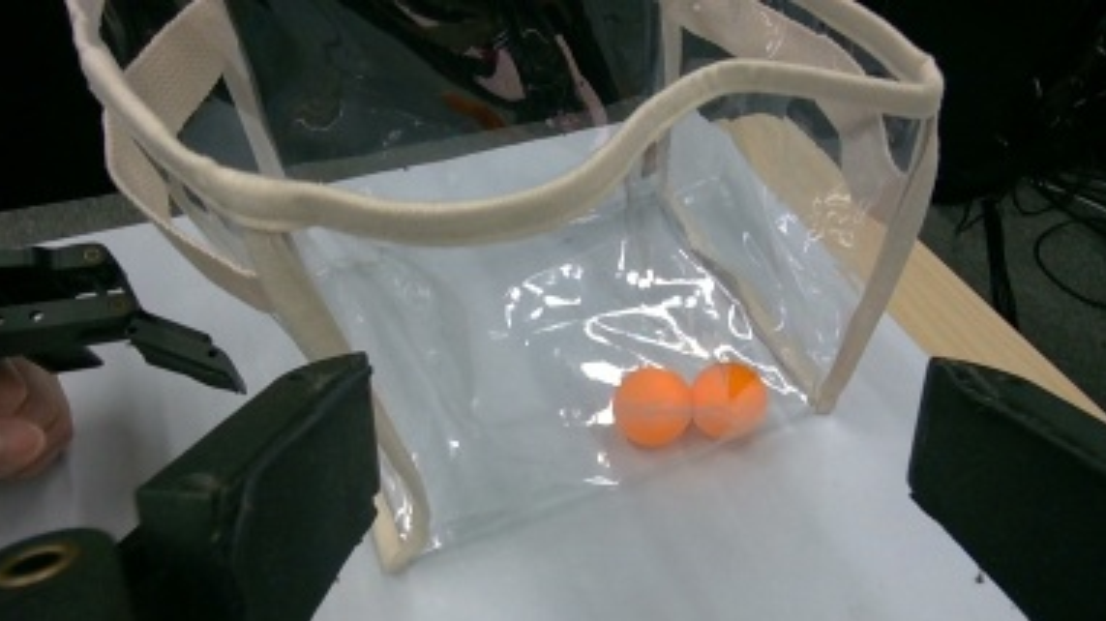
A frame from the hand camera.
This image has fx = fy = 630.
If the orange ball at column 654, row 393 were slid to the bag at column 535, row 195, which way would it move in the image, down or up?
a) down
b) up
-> b
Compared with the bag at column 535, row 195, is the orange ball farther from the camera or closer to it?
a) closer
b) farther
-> b
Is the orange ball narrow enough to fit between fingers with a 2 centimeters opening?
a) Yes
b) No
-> b
